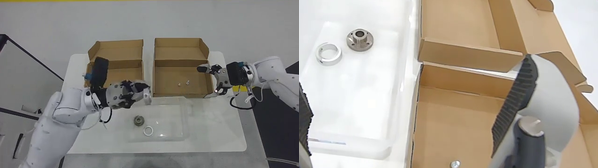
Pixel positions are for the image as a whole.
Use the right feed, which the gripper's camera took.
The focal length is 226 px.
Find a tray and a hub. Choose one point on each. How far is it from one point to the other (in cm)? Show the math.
Tray: at (371, 12), depth ≈ 50.1 cm
Hub: at (357, 39), depth ≈ 46.1 cm
Gap in the image plane ≈ 6.8 cm
Depth gap = 50.1 - 46.1 = 4.0 cm
Distance = √(gap in the image plane² + depth gap²) = √(6.8² + 4.0²) = 7.9 cm
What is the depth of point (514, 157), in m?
0.073
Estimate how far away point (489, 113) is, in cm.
43.4
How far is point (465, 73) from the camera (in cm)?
40.5
